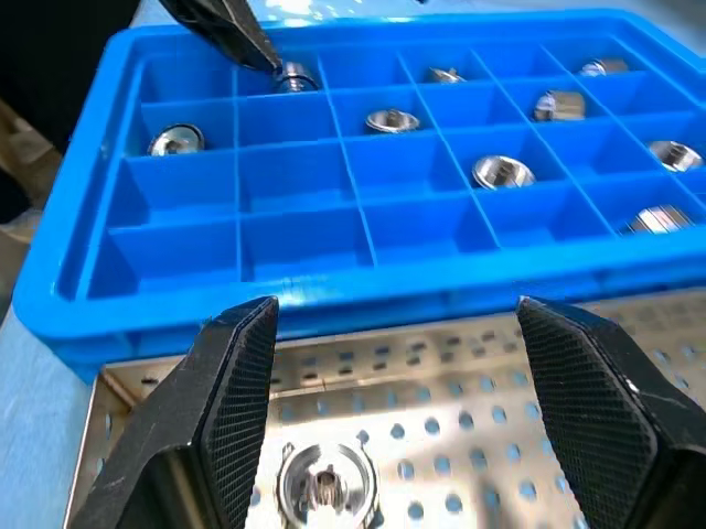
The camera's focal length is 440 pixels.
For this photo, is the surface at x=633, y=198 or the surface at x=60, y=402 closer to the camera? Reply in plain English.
Between the surface at x=633, y=198 and the surface at x=60, y=402, the one more in the foreground is the surface at x=60, y=402.
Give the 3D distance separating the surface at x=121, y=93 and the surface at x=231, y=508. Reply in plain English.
The surface at x=121, y=93 and the surface at x=231, y=508 are 23.1 centimetres apart.
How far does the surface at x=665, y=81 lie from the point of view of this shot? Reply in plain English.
Seen from the camera, the surface at x=665, y=81 lies at a depth of 26.5 centimetres.
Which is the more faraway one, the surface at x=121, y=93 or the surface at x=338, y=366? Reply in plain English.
Between the surface at x=338, y=366 and the surface at x=121, y=93, the one that lies farther from the camera is the surface at x=121, y=93.
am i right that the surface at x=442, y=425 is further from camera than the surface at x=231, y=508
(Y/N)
Y
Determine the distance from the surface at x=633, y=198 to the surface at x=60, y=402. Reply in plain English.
Taking depth into account, the surface at x=633, y=198 and the surface at x=60, y=402 are 29.3 centimetres apart.
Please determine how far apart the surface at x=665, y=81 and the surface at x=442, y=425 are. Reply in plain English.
Taking depth into account, the surface at x=665, y=81 and the surface at x=442, y=425 are 25.6 centimetres apart.
